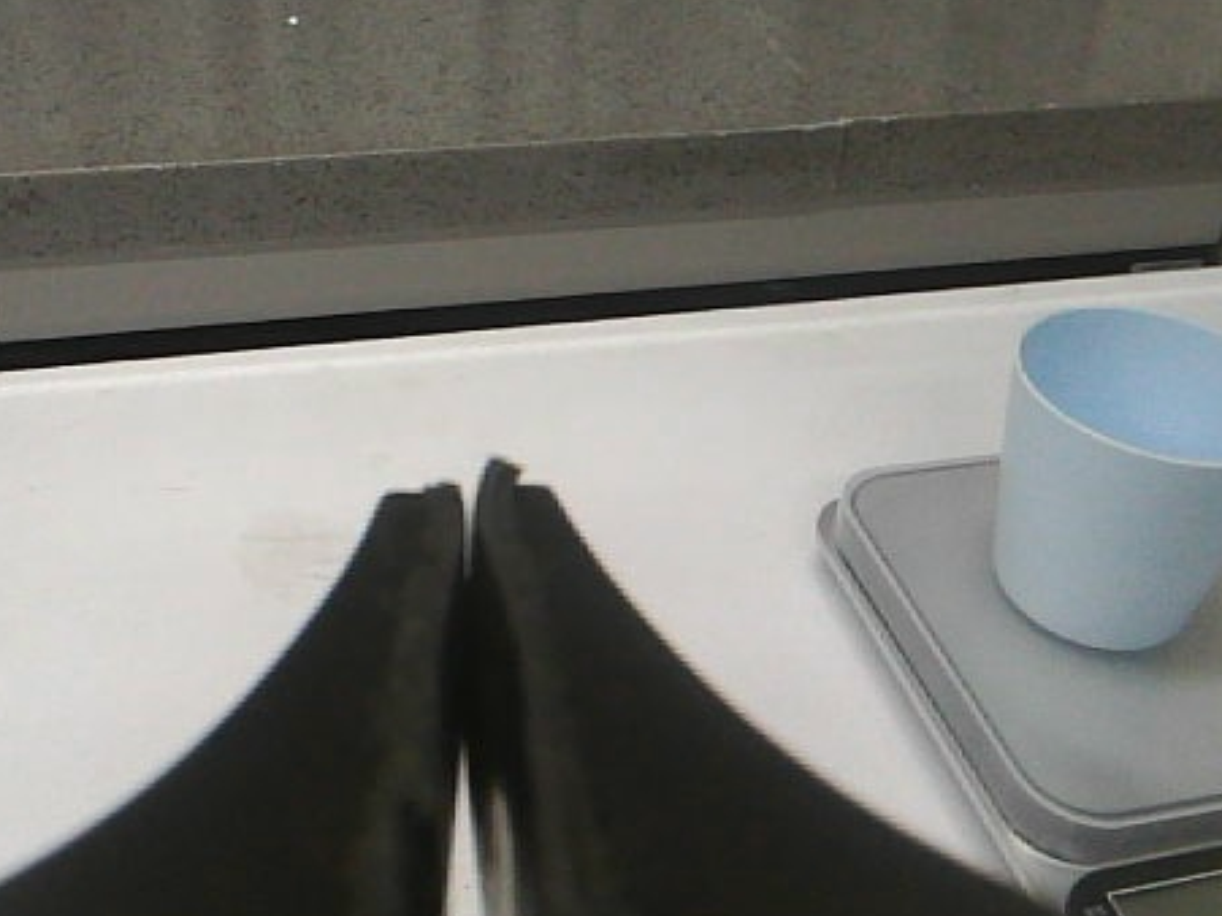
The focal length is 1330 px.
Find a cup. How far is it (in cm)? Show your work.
Position in the image: (1098, 483)
Edge pixels: (1096, 645), (1178, 319)
Apparent size = √((1178 - 1096)² + (645 - 319)²) = 336 px
Real size ≈ 10.0 cm
Distance from the camera = focal length · real size / apparent size = 1330 · 10.0 / 336 = 39.6 cm
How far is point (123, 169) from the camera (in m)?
0.54
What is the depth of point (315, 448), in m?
0.54
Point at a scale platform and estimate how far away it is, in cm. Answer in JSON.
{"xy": [1098, 760], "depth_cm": 37.2}
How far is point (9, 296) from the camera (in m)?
0.56
